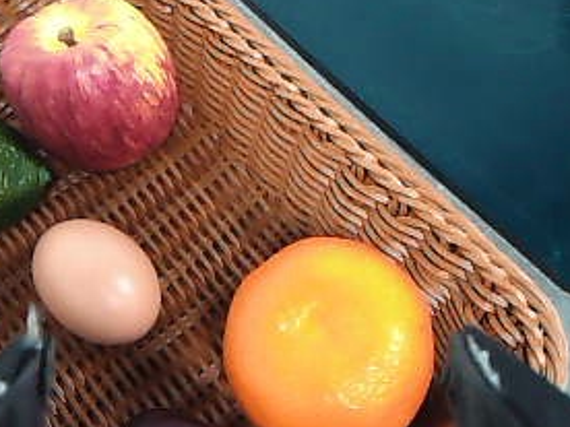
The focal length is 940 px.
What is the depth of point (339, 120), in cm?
36.8
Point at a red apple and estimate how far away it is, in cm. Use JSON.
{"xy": [89, 75], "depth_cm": 37.3}
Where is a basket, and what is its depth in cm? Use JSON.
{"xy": [267, 166], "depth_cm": 40.9}
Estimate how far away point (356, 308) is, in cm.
32.3
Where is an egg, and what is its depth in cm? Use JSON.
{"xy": [93, 275], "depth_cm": 36.4}
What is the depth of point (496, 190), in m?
0.407
